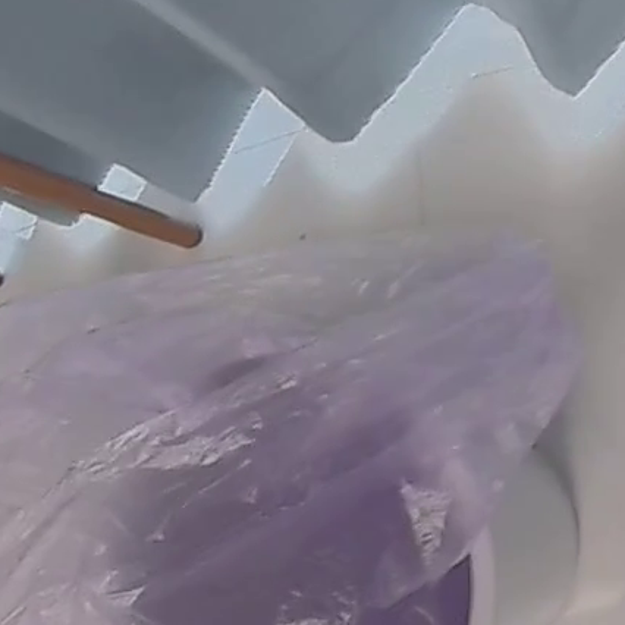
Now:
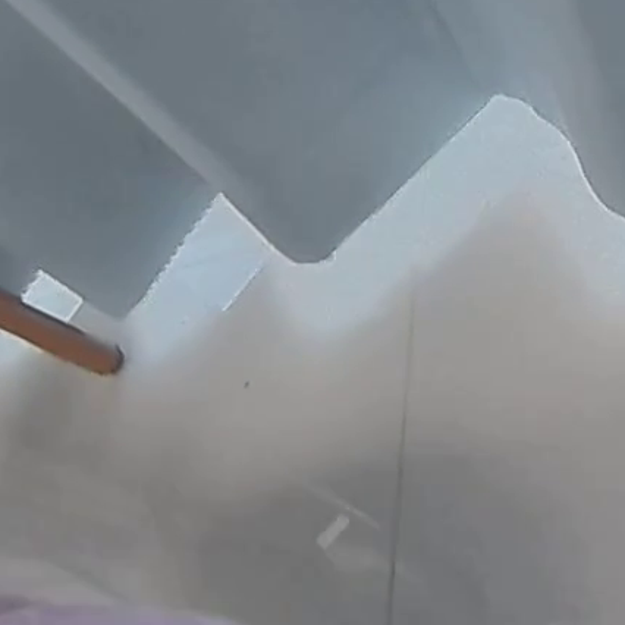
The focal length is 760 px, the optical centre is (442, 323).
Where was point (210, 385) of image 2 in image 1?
[273, 239]
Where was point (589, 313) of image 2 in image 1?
[547, 157]
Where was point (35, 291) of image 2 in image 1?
[113, 182]
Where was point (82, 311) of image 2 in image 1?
[156, 196]
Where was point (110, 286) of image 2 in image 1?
[185, 176]
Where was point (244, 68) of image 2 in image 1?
[296, 16]
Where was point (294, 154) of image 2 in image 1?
[331, 68]
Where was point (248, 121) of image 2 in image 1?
[300, 50]
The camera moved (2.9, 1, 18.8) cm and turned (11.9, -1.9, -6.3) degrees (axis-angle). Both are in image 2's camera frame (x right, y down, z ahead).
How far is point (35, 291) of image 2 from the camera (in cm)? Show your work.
In image 1: (113, 182)
Lens distortion: too large to triangulate
Depth by eye ≈ 53.3 cm
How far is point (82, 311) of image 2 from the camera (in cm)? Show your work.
In image 1: (156, 196)
Lens distortion: too large to triangulate
Depth by eye ≈ 57.2 cm
